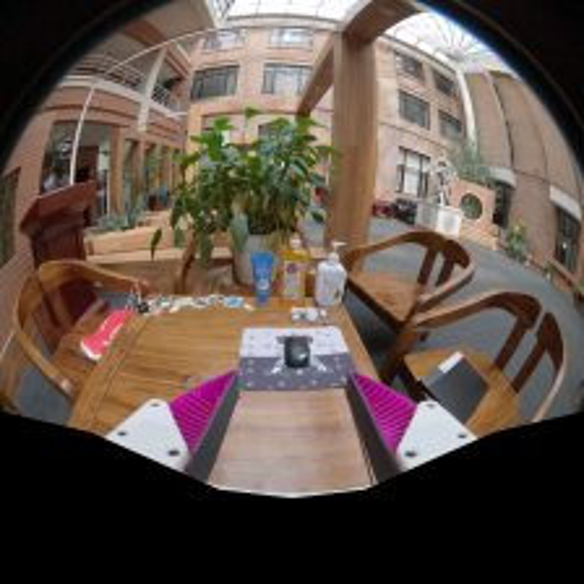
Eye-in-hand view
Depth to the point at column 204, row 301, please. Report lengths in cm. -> 70.1
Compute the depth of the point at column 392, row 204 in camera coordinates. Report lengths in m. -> 5.917
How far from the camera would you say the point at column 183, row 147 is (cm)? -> 596.0
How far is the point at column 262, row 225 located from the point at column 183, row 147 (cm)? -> 762.7
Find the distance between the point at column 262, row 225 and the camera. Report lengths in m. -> 1.046
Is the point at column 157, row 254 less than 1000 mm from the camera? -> No
